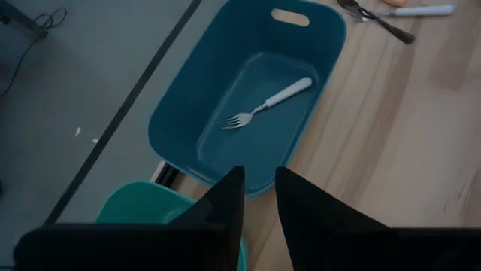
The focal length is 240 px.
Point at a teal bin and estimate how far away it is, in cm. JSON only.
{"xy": [256, 52], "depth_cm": 44.3}
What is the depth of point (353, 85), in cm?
39.6
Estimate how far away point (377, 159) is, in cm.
35.0
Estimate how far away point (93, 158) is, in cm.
150.3
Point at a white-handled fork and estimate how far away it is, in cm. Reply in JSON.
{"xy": [239, 120], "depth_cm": 41.3}
